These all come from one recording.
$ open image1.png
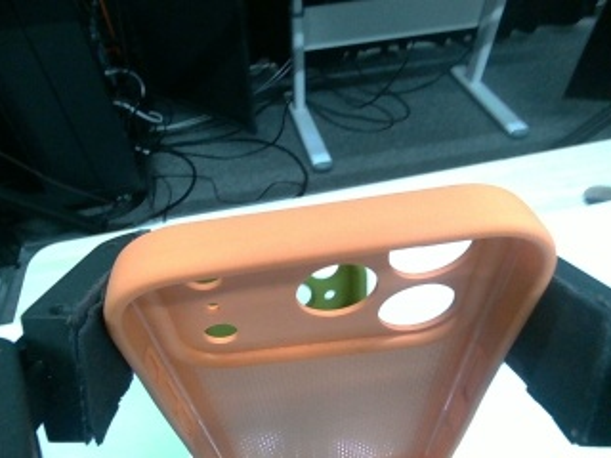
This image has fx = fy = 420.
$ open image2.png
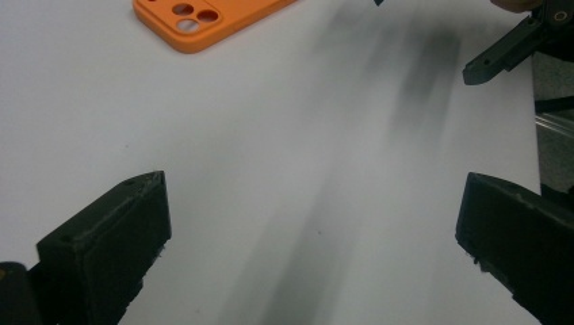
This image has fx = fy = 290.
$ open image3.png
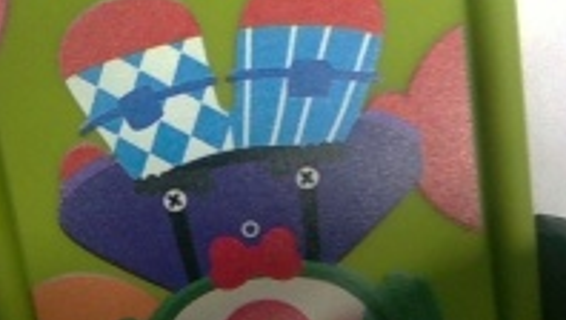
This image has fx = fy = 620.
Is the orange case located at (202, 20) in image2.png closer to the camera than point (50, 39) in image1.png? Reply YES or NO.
YES
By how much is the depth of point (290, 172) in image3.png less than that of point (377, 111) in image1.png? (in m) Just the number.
1.65
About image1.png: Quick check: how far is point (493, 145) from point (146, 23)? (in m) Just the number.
1.33
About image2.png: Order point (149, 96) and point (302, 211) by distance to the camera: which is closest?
point (302, 211)
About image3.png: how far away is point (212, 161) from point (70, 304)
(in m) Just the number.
0.03
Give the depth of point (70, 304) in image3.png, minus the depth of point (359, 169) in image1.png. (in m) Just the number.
-1.41
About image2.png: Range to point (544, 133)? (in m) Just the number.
1.46
